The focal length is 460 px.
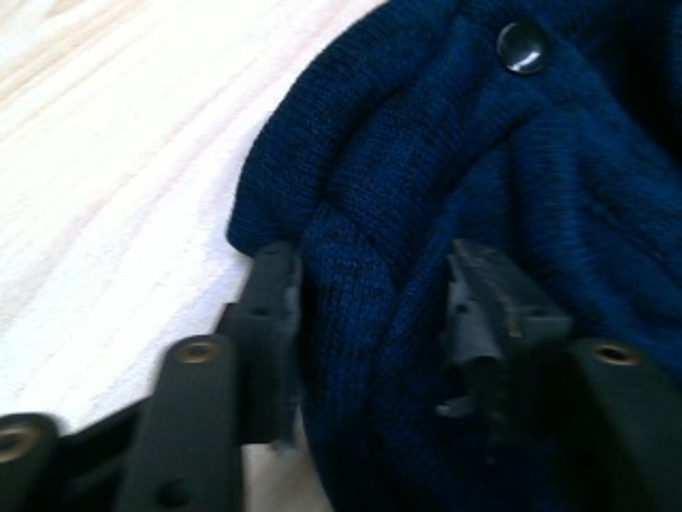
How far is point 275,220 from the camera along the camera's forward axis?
9.6 cm

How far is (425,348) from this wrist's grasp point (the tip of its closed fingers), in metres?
0.026

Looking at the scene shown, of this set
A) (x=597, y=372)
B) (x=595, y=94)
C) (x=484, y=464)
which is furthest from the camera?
(x=595, y=94)

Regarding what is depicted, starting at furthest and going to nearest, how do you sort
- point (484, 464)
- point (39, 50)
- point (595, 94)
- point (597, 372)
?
point (39, 50)
point (595, 94)
point (484, 464)
point (597, 372)

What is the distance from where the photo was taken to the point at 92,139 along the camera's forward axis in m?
0.124

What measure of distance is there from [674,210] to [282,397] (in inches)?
3.37

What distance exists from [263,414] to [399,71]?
0.073 metres

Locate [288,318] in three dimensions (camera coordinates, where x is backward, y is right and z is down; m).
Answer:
(-0.074, -0.008, 0.010)

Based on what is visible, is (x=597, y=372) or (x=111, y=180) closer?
(x=597, y=372)

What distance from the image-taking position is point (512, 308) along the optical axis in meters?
0.073

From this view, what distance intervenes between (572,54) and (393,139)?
4.9 cm

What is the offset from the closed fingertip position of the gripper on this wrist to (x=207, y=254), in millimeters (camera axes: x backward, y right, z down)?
(-4, -43, -7)

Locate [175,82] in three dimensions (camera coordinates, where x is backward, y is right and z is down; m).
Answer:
(-0.130, -0.047, -0.049)

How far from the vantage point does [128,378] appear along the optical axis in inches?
4.21

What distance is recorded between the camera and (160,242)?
11.6cm

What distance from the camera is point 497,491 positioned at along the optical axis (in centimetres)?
8.4

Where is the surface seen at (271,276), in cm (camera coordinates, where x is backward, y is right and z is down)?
(-8.3, -1.3, 0.4)

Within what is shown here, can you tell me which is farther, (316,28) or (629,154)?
(316,28)

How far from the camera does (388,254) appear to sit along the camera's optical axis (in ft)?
0.301

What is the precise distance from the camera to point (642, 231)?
0.093 metres

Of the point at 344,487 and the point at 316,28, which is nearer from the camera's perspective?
the point at 344,487

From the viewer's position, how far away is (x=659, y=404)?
0.192 feet

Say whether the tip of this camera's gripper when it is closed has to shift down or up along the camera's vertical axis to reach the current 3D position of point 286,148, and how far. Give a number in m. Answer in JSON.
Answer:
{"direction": "up", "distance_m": 0.029}

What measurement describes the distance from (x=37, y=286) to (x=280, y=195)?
68 mm

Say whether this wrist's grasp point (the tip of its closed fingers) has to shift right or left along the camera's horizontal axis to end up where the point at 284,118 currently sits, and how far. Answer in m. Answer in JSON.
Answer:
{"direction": "left", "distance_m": 0.021}

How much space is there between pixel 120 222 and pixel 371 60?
0.074 metres
